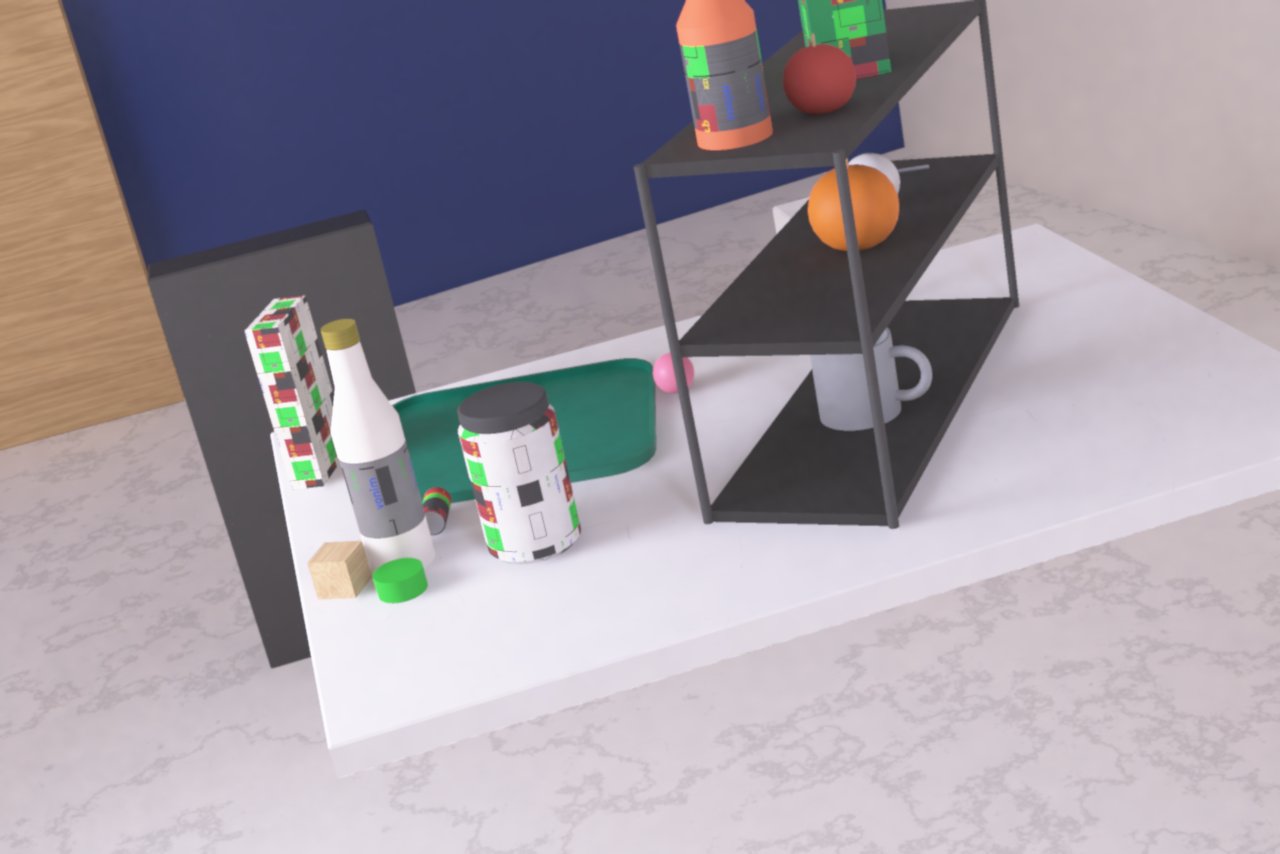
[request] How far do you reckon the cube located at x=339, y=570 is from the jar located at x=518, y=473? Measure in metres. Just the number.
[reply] 0.18
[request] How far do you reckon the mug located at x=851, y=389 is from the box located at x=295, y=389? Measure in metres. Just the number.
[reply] 0.55
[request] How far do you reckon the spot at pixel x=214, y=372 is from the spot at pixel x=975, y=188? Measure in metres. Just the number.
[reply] 1.75
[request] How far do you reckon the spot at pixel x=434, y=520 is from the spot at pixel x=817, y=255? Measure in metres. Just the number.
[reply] 0.43
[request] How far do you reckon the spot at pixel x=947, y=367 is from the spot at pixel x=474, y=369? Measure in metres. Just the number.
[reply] 2.94
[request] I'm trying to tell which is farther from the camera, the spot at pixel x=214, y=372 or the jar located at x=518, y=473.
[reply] spot at pixel x=214, y=372
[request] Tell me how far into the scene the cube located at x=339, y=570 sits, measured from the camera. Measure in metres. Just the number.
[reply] 1.54
